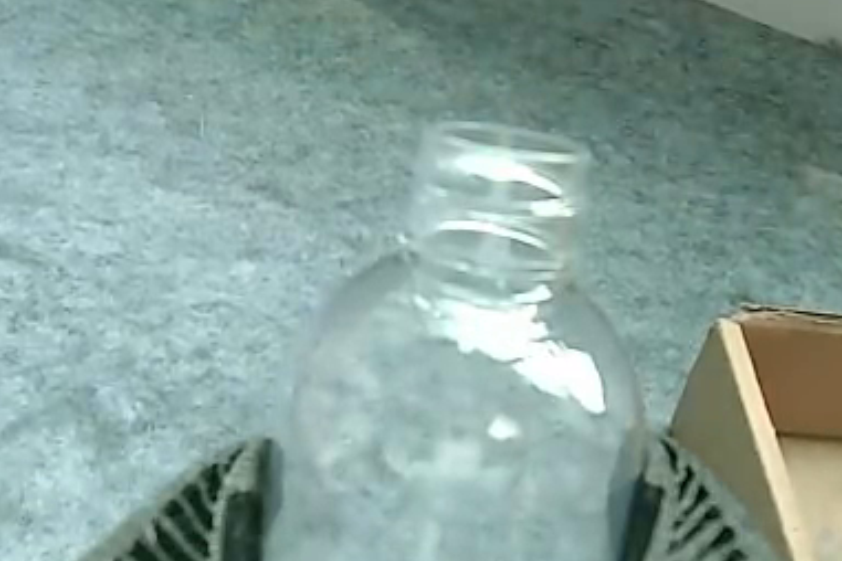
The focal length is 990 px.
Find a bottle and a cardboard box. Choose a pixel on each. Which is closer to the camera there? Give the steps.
Bottle: pixel (460, 458), depth ≈ 11.1 cm
Cardboard box: pixel (798, 400), depth ≈ 25.5 cm
Depths: 11.1 < 25.5
Closer to the camera: bottle
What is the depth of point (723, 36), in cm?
42.0
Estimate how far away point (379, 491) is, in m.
0.113
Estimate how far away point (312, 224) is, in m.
0.297
